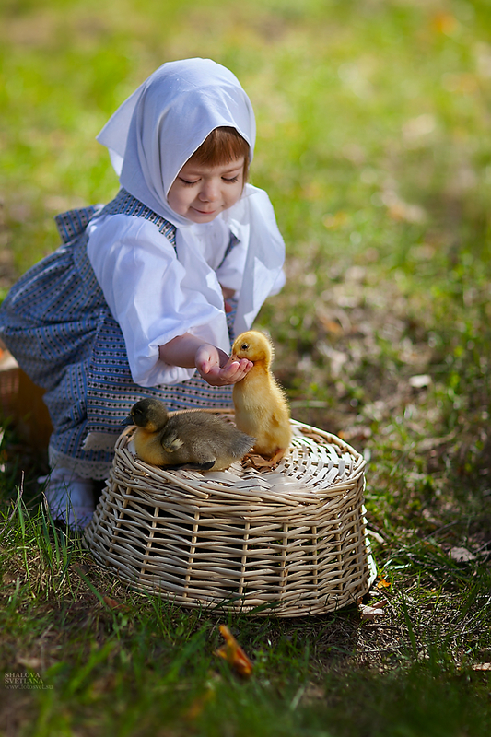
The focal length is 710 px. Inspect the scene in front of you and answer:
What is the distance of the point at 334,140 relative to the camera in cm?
661

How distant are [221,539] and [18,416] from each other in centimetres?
172

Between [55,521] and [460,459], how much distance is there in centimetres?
199

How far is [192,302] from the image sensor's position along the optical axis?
2.81 m

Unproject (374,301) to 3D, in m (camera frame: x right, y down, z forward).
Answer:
(0.86, -0.44, 4.69)

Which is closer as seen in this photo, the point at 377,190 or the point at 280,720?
the point at 280,720

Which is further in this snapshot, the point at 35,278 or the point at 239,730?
the point at 35,278

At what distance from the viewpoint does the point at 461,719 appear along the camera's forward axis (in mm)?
1835

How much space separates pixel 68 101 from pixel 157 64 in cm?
127

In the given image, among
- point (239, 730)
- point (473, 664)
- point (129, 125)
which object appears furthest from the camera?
point (129, 125)

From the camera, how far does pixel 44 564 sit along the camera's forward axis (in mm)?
2342

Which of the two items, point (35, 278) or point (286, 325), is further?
point (286, 325)

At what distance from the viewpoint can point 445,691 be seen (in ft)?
6.70

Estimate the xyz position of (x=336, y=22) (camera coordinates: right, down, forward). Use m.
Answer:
(1.23, -4.68, 9.55)

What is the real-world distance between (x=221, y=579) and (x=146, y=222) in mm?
1385

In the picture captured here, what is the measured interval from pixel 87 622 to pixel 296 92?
6.40 m

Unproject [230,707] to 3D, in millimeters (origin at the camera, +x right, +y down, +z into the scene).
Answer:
(-37, 848, 1771)

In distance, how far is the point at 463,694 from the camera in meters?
2.10

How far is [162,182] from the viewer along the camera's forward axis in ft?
9.16

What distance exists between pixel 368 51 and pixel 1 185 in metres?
5.53

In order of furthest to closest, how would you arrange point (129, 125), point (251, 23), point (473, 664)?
point (251, 23), point (129, 125), point (473, 664)

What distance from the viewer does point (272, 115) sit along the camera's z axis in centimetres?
674

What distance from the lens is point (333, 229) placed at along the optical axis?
530 cm
